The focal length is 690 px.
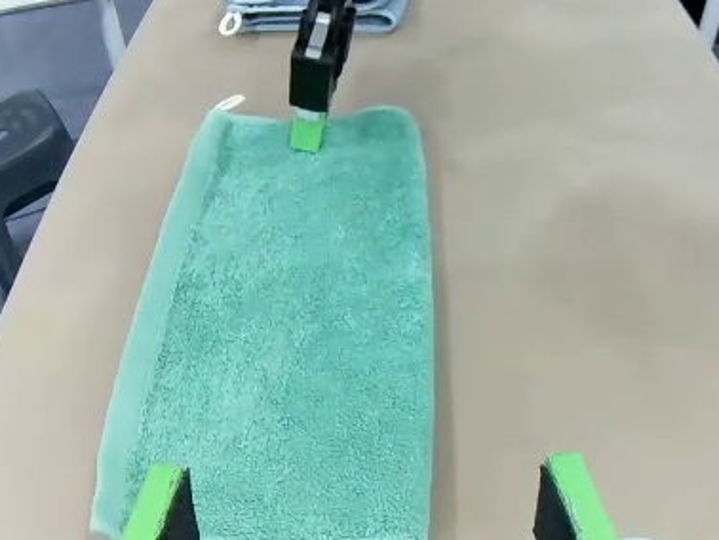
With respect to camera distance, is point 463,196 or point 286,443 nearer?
point 286,443

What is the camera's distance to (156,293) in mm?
428

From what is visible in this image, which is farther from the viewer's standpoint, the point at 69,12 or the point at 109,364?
the point at 69,12

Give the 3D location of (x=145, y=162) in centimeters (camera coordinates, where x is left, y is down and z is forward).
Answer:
(17.0, -8.6, 53.0)

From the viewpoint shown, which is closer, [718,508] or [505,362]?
[718,508]

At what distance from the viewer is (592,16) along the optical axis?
2.186 feet

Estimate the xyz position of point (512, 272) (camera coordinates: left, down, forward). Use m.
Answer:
(-0.099, 0.002, 0.442)

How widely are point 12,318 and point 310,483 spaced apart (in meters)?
0.24

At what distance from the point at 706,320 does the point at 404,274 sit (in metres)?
0.20

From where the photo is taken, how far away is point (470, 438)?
0.37 meters

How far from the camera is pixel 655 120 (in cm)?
54.9

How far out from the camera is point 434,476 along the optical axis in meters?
0.35

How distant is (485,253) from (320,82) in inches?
6.14

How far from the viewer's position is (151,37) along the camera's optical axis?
2.184ft

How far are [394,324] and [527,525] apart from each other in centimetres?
14.4

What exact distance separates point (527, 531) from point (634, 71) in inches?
17.80

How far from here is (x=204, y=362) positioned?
0.40m

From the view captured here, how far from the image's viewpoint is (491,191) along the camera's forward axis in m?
0.49

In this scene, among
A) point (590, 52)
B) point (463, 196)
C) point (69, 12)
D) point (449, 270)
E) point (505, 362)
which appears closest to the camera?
point (505, 362)

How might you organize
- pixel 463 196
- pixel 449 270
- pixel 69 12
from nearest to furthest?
pixel 449 270, pixel 463 196, pixel 69 12

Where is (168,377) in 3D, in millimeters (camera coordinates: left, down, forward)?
(112, 62, 390)

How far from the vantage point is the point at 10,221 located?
166.6 cm

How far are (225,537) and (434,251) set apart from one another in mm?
229
